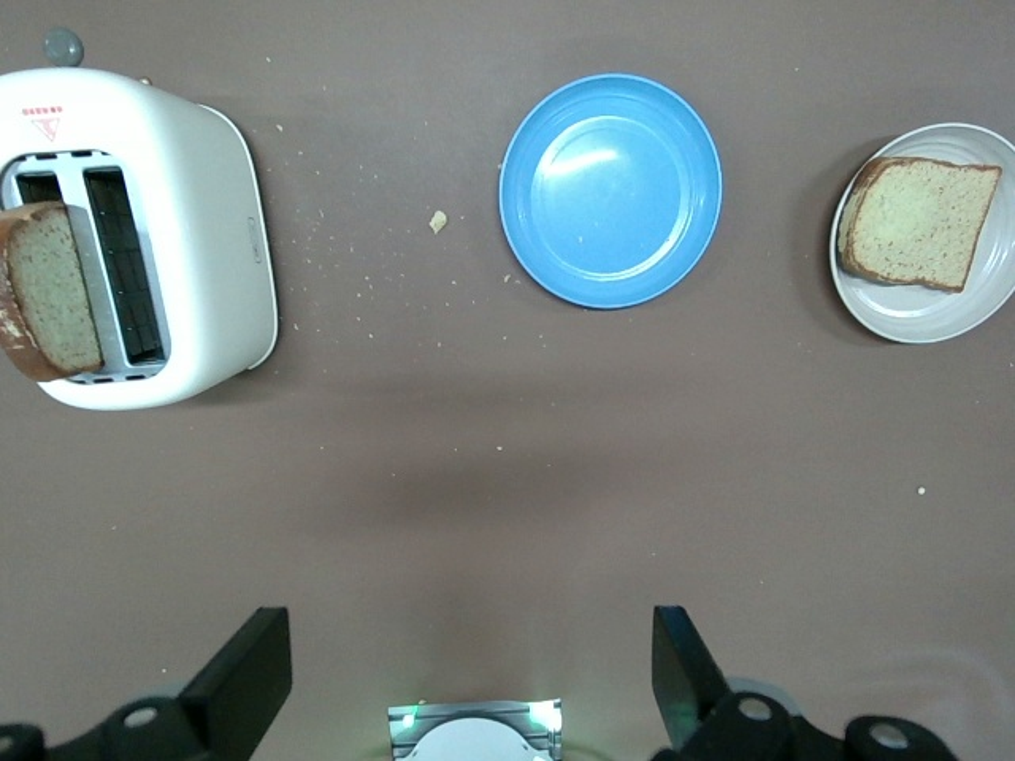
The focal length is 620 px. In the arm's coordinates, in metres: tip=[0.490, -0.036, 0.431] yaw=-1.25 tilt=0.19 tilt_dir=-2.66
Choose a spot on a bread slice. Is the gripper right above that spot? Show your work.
Bread slice: at (48, 325)
Where the gripper would land: (486, 328)
Error right in the picture ≈ -0.263 m
Error up in the picture ≈ 0.047 m
Picture right, in the arm's axes = (cos(yaw), sin(yaw)) = (cos(-1.25), sin(-1.25)) = (0.315, -0.949)
Picture up, in the arm's axes = (-sin(yaw), cos(yaw)) = (0.949, 0.315)
Move = error right * picture right + error up * picture up = -0.263 * (0.315, -0.949) + 0.047 * (0.949, 0.315) = (-0.038, 0.264) m
Target = tip + move = (0.490, -0.036) + (-0.038, 0.264) = (0.452, 0.228) m
Length of the move = sqrt((-0.038)^2 + 0.264^2) = 0.267 m
Lined up (within 0.02 m)? 0.267 >= 0.02, so no
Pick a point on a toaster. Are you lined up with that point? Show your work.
Toaster: at (149, 167)
Where the gripper would land: (486, 328)
Error right in the picture ≈ -0.211 m
Error up in the picture ≈ 0.140 m
Picture right, in the arm's axes = (cos(yaw), sin(yaw)) = (cos(-1.25), sin(-1.25)) = (0.315, -0.949)
Picture up, in the arm's axes = (-sin(yaw), cos(yaw)) = (0.949, 0.315)
Move = error right * picture right + error up * picture up = -0.211 * (0.315, -0.949) + 0.140 * (0.949, 0.315) = (0.066, 0.244) m
Target = tip + move = (0.490, -0.036) + (0.066, 0.244) = (0.556, 0.208) m
Length of the move = sqrt(0.066^2 + 0.244^2) = 0.253 m
Lined up (within 0.02 m)? 0.253 >= 0.02, so no
